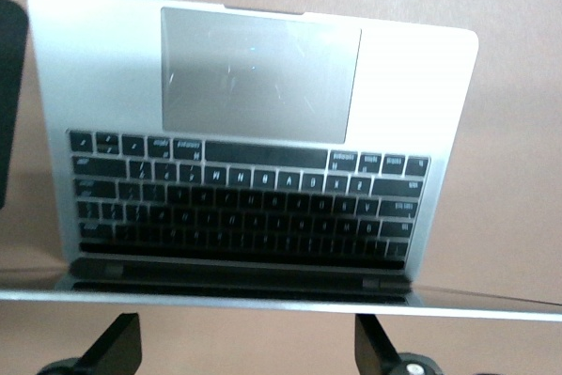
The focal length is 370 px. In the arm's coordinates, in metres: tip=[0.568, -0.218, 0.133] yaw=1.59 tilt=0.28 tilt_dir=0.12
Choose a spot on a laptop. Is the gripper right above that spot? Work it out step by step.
Laptop: at (243, 151)
Spot straight below the gripper: (254, 199)
Offset right in the image ≈ -0.006 m
Offset up in the image ≈ 0.039 m
Image right, in the arm's axes = (cos(yaw), sin(yaw)) = (cos(1.59), sin(1.59)) = (-0.019, 1.000)
Image up, in the arm's axes = (-sin(yaw), cos(yaw)) = (-1.000, -0.019)
Move = offset right · image right + offset up · image up = -0.006 · (-0.019, 1.000) + 0.039 · (-1.000, -0.019) = (-0.039, -0.007) m
Goal = tip + move = (0.568, -0.218) + (-0.039, -0.007) = (0.529, -0.225) m
Distance to move = √((-0.039)² + (-0.007)²) = 0.040 m
Lined up (within 0.02 m)? 0.040 ≥ 0.02, so no
